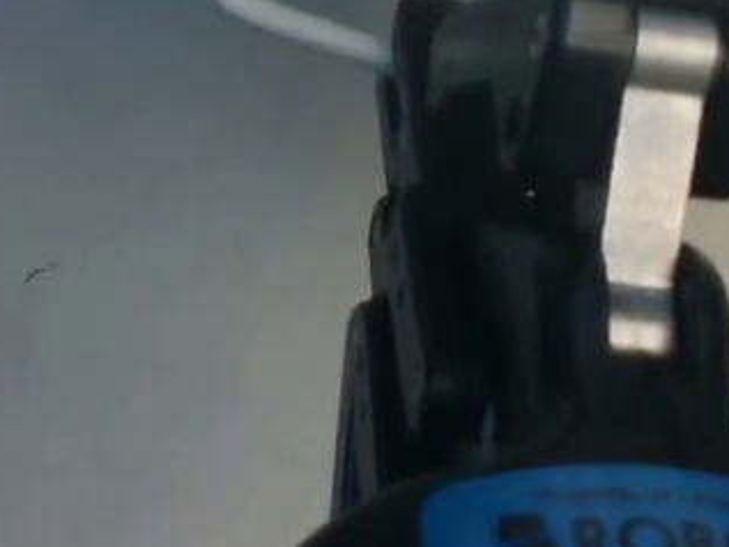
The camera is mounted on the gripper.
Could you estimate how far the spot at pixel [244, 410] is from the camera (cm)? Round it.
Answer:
roughly 56 cm
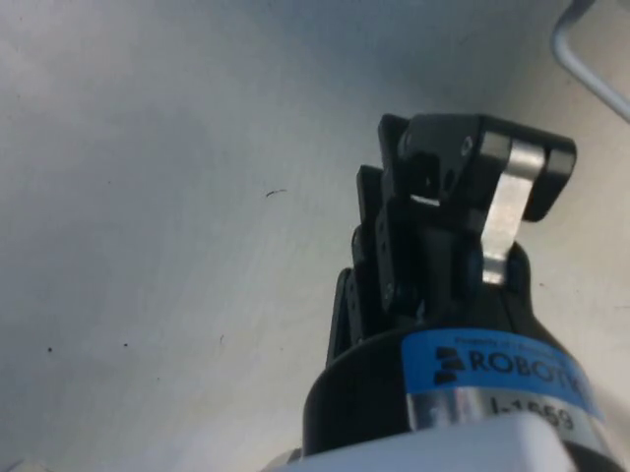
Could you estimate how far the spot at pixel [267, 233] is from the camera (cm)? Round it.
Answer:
roughly 46 cm
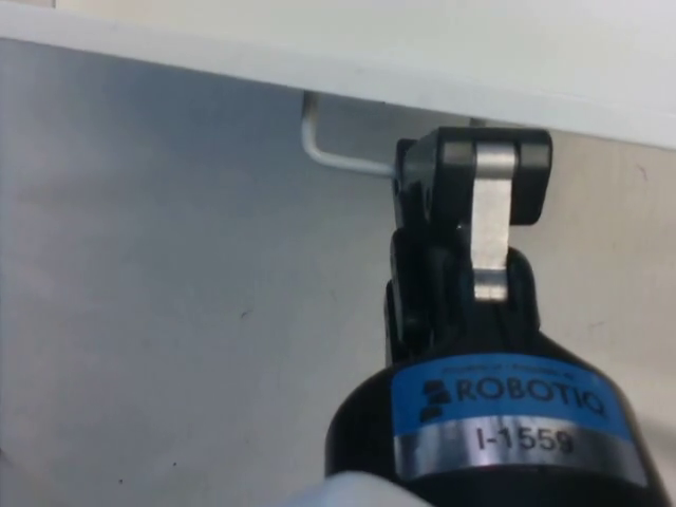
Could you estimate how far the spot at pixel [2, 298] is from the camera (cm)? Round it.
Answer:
roughly 59 cm
